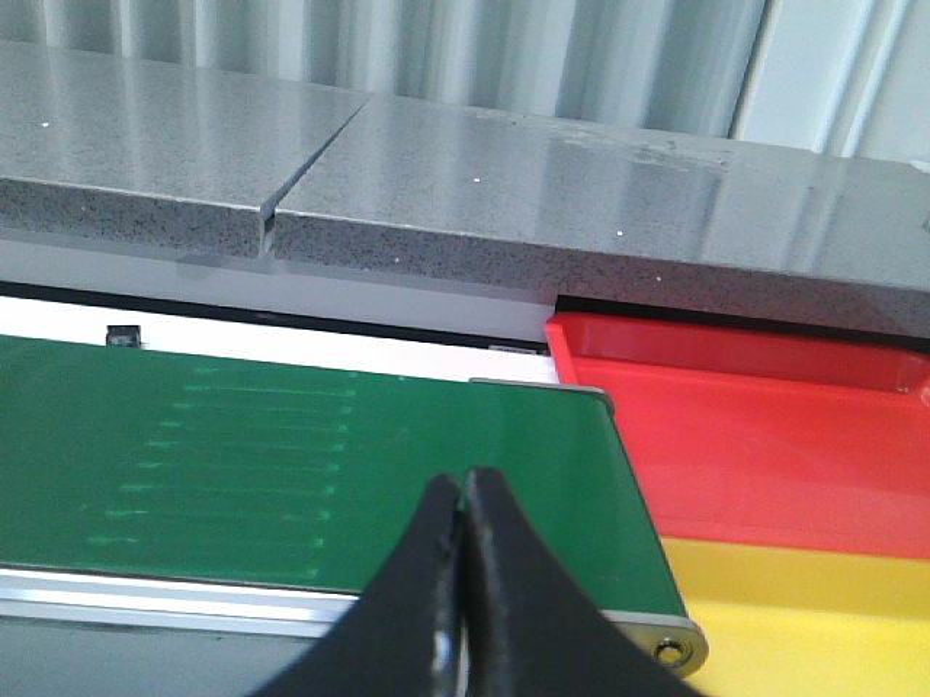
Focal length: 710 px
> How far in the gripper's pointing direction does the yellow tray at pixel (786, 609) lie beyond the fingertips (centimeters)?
about 18.4 cm
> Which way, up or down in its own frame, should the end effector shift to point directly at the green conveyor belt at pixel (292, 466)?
down
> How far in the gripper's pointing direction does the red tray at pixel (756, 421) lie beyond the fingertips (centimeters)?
about 36.1 cm
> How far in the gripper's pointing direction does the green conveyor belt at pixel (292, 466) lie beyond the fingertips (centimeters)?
about 16.2 cm
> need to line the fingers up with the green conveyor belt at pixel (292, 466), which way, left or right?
left
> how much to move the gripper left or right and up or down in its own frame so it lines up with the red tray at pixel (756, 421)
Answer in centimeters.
20.5 cm to the right; 16.9 cm down
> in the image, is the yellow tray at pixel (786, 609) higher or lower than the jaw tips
lower
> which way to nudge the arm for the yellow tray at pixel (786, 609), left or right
right
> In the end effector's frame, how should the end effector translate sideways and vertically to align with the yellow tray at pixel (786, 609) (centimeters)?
15.4 cm to the right; 17.8 cm down
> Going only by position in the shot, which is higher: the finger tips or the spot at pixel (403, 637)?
the finger tips
